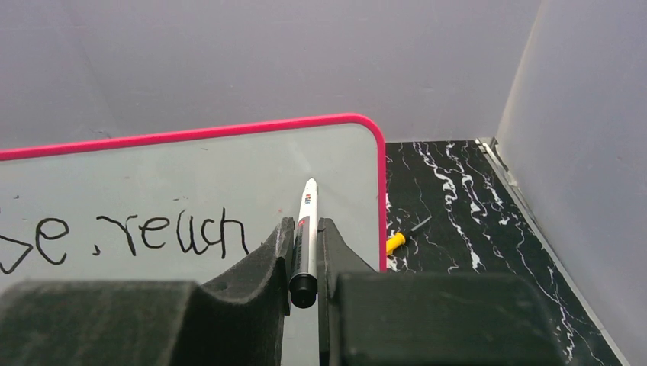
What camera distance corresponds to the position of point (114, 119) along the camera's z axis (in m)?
0.66

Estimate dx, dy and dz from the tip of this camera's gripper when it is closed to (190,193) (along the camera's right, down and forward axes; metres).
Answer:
(-0.089, -0.013, 0.089)

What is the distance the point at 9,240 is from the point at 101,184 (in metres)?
0.07

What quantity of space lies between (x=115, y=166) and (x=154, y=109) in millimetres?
482

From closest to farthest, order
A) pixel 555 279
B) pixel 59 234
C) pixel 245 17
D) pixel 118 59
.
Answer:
pixel 59 234, pixel 555 279, pixel 245 17, pixel 118 59

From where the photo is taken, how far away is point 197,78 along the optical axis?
60.9 centimetres

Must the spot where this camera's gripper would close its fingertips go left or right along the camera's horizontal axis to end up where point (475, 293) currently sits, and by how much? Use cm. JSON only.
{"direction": "right", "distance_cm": 2.3}

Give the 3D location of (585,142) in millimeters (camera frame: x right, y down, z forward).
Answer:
(367, -62, 458)

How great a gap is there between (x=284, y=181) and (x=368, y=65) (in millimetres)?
425

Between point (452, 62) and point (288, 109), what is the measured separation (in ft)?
1.04

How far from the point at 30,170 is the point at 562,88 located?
642 millimetres

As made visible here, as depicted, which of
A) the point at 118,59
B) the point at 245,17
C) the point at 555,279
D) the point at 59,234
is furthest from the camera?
the point at 118,59

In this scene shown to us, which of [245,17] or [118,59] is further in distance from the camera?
[118,59]

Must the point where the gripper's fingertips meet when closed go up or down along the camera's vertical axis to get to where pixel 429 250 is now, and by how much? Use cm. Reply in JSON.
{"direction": "down", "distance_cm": 7.4}

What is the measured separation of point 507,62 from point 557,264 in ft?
1.20

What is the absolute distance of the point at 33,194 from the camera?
0.719 feet

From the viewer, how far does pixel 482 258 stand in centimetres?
46.1

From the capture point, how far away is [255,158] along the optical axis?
0.24m

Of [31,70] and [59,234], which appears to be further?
[31,70]

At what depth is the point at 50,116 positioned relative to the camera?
651 mm

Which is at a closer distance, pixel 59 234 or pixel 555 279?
pixel 59 234

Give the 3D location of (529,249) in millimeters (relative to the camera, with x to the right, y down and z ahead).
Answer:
(299, 92, 475)

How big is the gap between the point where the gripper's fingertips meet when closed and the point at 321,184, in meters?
0.11

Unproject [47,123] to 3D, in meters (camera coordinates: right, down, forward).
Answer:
(-0.560, -0.127, 0.662)

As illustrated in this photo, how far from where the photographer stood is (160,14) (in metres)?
0.54

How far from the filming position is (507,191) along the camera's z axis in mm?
570

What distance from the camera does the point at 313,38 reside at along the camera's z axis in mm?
569
